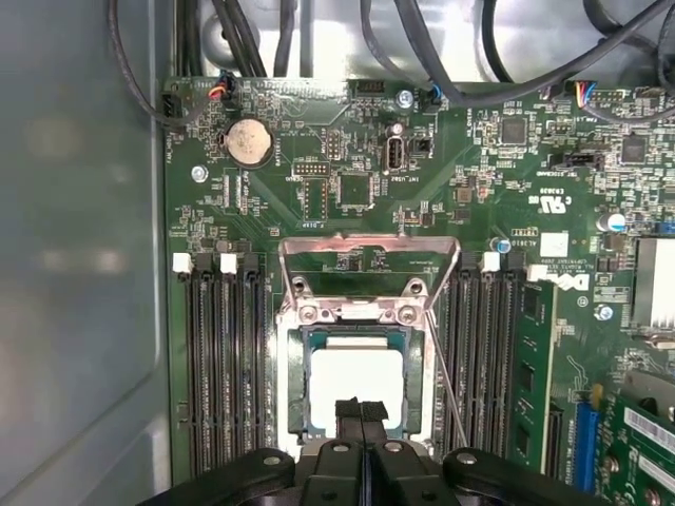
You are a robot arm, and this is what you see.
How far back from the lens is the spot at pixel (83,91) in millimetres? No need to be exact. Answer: 136 mm
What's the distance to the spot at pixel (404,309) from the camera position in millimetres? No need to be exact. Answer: 199 mm
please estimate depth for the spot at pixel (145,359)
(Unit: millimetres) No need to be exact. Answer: 185 mm
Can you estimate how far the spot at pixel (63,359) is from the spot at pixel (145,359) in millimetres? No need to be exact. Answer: 59 mm
